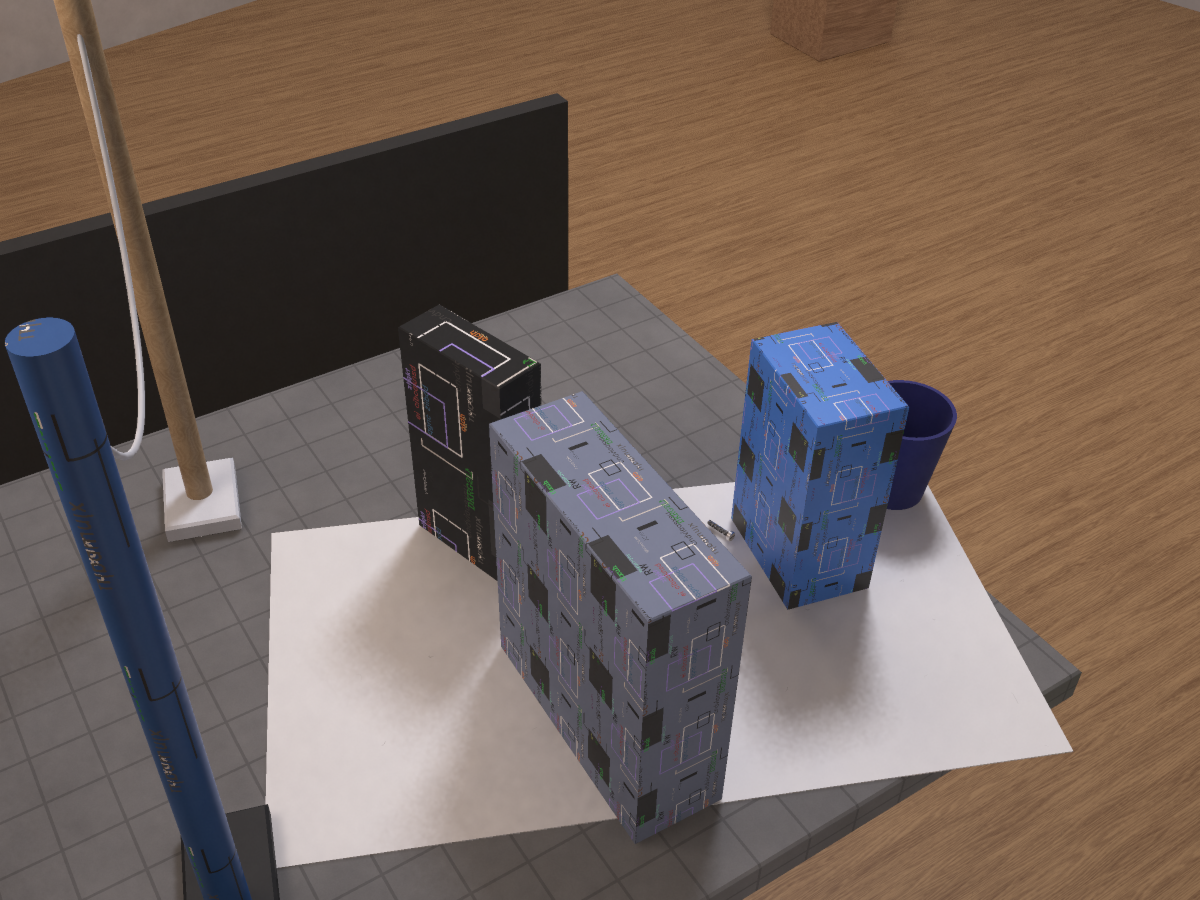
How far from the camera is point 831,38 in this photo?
3495mm

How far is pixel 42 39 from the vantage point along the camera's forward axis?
3377 mm

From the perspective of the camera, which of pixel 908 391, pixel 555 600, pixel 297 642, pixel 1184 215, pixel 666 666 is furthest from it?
pixel 1184 215

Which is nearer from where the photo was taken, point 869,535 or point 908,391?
point 869,535

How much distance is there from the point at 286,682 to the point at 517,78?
282.2 centimetres

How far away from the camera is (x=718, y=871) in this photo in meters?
0.74

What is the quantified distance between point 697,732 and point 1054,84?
3179mm

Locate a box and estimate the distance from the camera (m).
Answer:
(455, 422), 0.841 m

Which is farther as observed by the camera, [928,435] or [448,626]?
[928,435]

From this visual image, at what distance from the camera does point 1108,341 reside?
8.373 ft

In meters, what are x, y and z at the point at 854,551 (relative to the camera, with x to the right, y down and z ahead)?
(0.174, 0.070, 0.876)

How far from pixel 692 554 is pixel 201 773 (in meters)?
0.26

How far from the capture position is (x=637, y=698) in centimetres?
67.0

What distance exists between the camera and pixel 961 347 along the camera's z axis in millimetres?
2529

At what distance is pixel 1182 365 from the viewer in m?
2.50

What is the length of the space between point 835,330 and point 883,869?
103.7 centimetres

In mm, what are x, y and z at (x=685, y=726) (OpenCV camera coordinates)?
(47, 152, 702)

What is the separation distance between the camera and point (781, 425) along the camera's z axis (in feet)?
2.74
